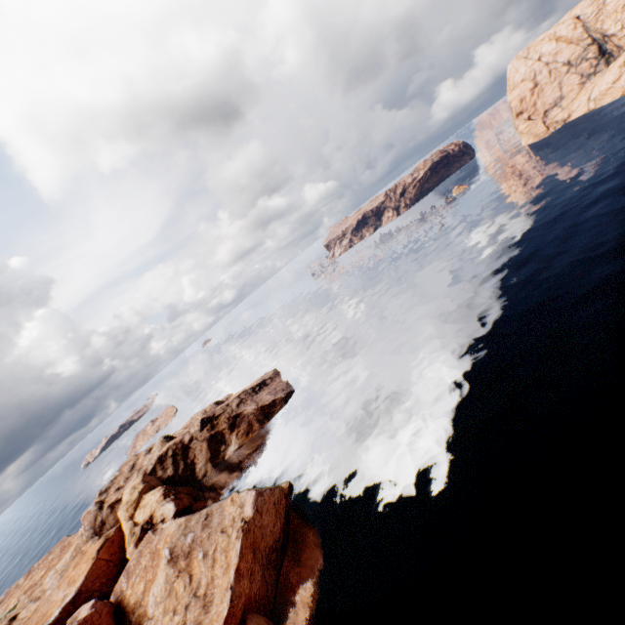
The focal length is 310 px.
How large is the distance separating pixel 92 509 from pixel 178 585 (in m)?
46.7

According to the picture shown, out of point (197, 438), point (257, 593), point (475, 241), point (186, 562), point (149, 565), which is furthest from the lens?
point (475, 241)

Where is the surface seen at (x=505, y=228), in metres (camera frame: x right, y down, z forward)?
(43.86, -19.21, 71.06)

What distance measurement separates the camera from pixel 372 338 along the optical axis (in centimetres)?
7025

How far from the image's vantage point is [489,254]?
65.7 metres

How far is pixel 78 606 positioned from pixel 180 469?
25.4 m

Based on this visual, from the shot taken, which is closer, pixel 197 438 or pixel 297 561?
pixel 297 561

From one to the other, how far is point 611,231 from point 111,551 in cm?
9476

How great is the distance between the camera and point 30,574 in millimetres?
69938

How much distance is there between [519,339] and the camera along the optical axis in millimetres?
41031

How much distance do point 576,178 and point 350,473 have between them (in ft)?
253

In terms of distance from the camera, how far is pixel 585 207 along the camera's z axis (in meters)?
56.0

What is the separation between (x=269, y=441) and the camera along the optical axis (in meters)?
63.3

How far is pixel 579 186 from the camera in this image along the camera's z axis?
6391 centimetres

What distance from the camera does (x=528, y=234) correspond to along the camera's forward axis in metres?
61.5

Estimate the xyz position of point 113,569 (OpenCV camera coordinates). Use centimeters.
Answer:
(-3327, 4308, 5231)

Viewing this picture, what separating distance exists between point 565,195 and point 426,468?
64.5m

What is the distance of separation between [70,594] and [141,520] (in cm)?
1187

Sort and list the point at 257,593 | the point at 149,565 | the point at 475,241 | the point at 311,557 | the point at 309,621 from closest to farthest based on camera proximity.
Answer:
the point at 309,621
the point at 257,593
the point at 311,557
the point at 149,565
the point at 475,241

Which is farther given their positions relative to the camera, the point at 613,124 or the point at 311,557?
the point at 613,124

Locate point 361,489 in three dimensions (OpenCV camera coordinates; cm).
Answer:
(602, 2164, 3816)

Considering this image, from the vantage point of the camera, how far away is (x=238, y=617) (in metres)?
29.4

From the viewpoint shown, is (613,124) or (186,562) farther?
(613,124)
